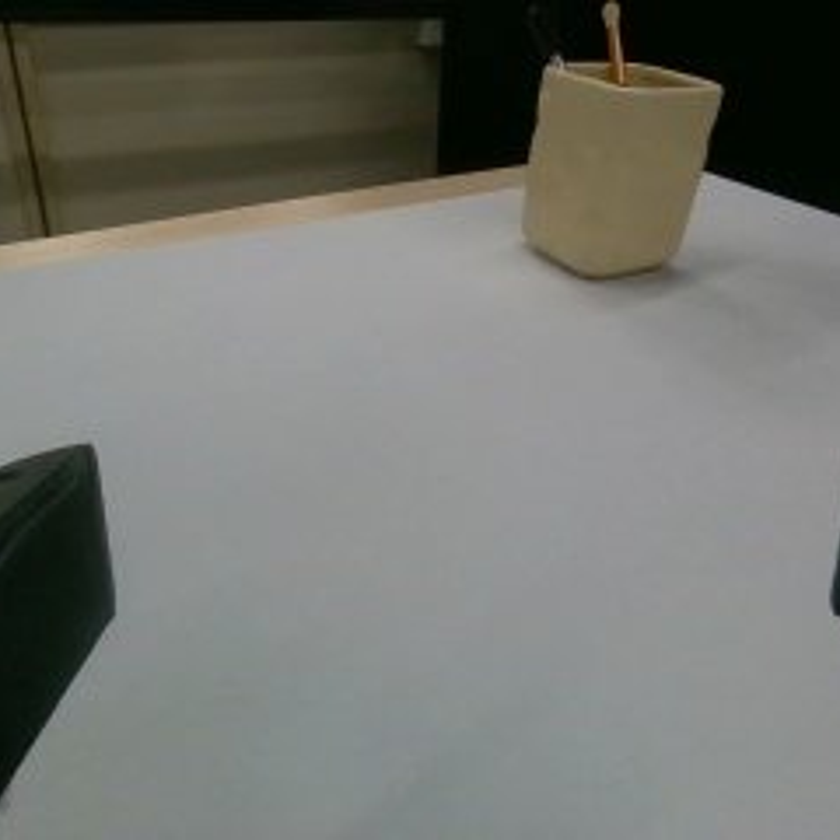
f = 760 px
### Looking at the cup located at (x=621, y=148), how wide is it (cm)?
10.1 cm

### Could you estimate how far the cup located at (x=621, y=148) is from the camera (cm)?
41.6 cm

